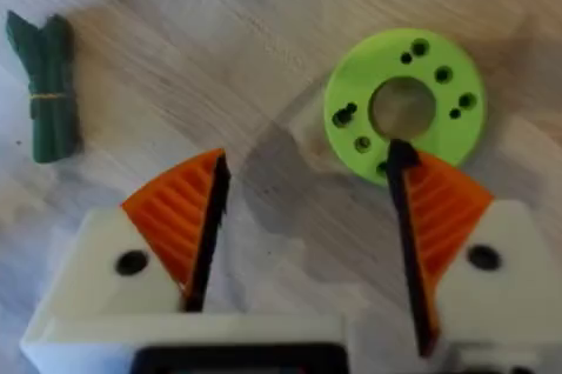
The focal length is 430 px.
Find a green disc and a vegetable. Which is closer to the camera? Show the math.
Green disc: pixel (353, 79), depth ~ 24.4 cm
Vegetable: pixel (44, 87), depth ~ 28.0 cm
Compare the depths: 24.4 < 28.0
Closer: green disc
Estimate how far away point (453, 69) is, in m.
0.232
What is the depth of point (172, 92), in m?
0.286
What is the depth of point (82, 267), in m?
0.138
